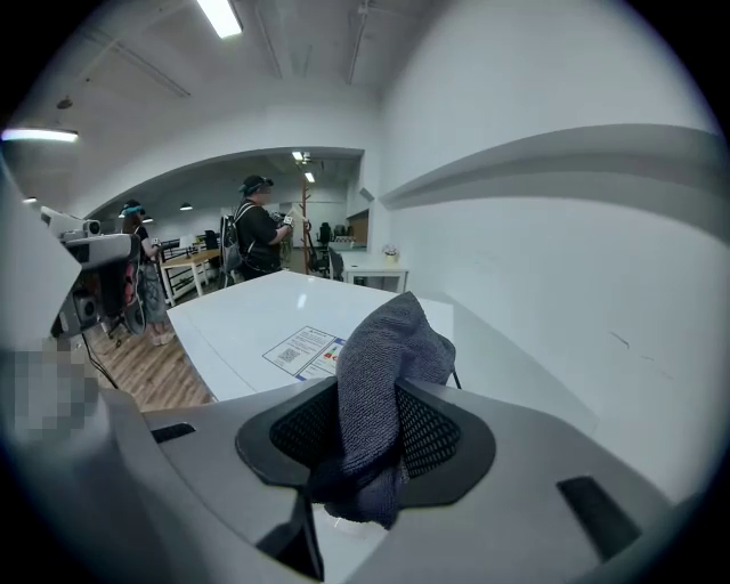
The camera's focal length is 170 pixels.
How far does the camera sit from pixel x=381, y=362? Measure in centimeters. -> 9.7 centimeters.
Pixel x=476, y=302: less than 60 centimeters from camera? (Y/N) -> N.
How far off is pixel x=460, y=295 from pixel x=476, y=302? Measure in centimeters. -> 12.8 centimeters.
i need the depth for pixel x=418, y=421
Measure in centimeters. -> 6.8 centimeters.
